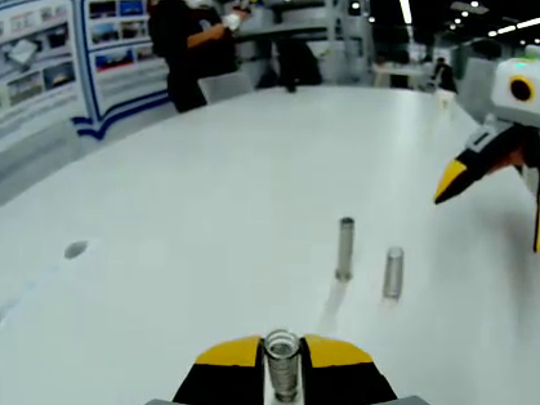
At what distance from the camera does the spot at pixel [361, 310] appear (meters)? 0.194 m
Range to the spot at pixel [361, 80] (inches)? 116.3 in
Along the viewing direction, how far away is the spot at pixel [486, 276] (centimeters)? 19.3 cm
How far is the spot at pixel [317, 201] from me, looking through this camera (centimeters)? 34.5 cm
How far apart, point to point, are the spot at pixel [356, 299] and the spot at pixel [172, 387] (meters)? 0.156 m
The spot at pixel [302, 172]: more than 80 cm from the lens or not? No
